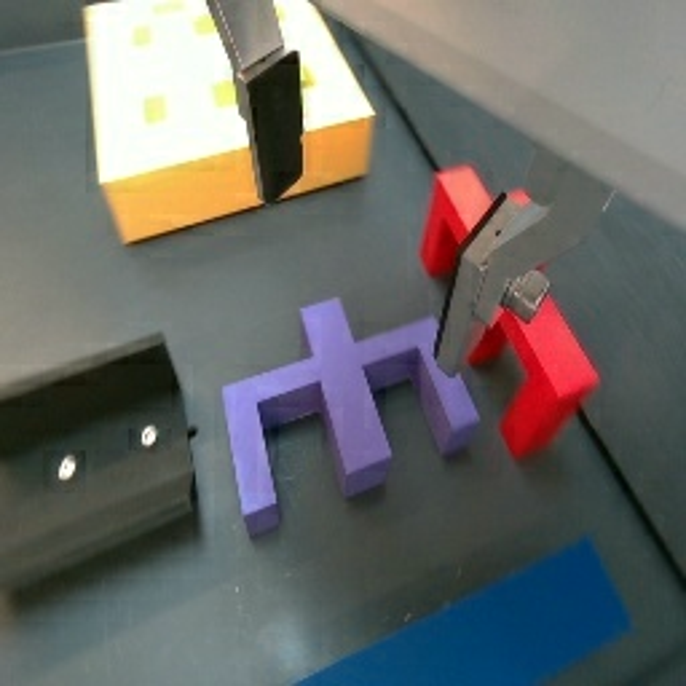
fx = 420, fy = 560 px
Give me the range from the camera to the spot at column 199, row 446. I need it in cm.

28.7

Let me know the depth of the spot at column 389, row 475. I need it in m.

0.285

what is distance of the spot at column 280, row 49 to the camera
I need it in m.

0.148

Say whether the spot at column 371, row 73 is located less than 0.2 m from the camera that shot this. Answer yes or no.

no

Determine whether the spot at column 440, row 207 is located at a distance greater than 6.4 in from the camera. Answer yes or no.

yes

